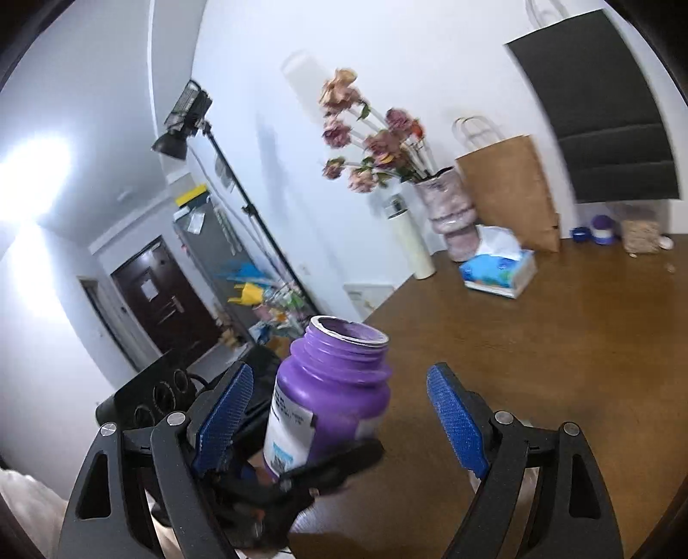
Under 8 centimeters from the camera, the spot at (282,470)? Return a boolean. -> false
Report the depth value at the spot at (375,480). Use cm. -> around 27.5 centimeters
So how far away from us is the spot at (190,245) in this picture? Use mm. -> around 2477 millimeters
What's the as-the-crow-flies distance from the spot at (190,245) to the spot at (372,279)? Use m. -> around 2.167 meters
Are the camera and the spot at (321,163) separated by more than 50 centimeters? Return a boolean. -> true
